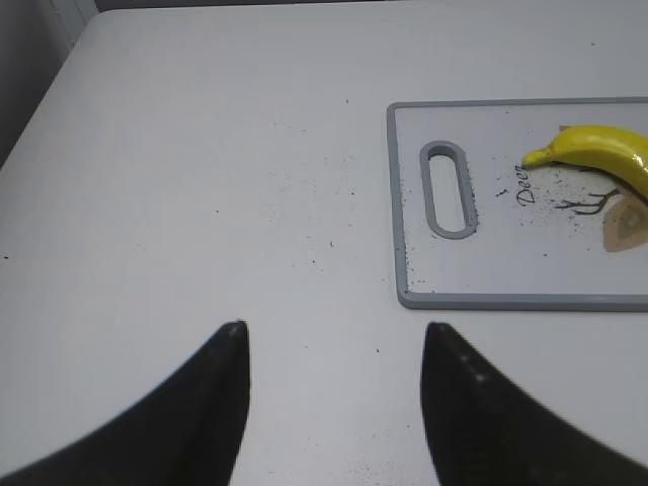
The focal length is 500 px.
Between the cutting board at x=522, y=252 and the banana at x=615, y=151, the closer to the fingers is the cutting board.
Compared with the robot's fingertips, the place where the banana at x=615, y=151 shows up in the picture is higher.
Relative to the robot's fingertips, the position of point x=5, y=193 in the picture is higher.
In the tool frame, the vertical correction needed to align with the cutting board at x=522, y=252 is 8.1 cm down.
